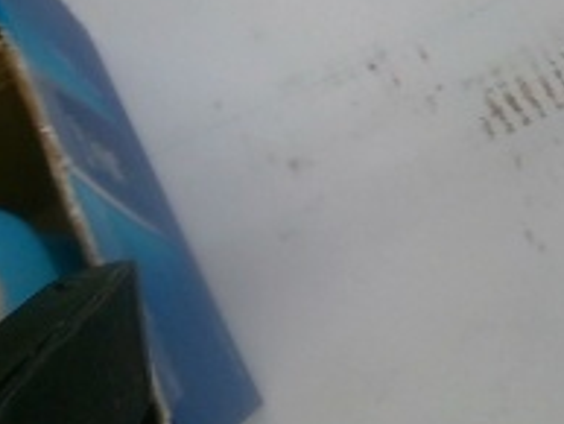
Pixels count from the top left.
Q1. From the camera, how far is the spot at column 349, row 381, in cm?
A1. 35.5 cm

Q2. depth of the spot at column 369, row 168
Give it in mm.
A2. 373 mm

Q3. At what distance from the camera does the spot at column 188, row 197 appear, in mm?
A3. 380 mm

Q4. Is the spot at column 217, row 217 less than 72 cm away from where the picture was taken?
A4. Yes

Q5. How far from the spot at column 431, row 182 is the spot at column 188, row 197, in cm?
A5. 14.3 cm

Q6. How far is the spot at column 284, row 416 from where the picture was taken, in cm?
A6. 35.6 cm

